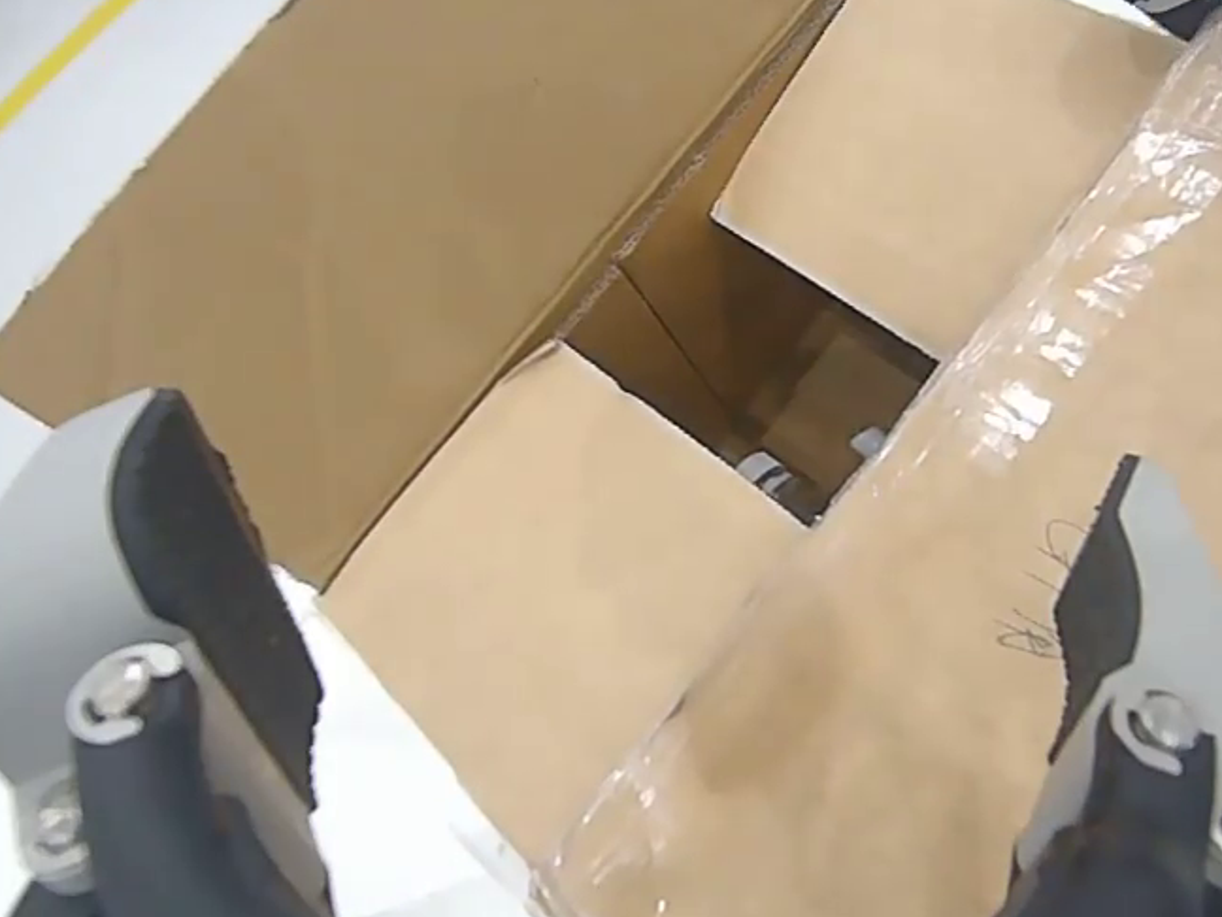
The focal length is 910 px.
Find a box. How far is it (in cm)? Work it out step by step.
Position in the image: (617, 174)
Edges: (450, 759), (1105, 19)
Apparent span = sqrt((1105 - 450)^2 + (759 - 19)^2) = 988 px
Physical span: about 30.6 cm
Depth = focal length * physical span / apparent span = 910 * 30.6 / 988 = 28.2 cm
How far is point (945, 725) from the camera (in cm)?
21.8
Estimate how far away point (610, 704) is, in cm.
25.6
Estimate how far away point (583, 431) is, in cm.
29.2
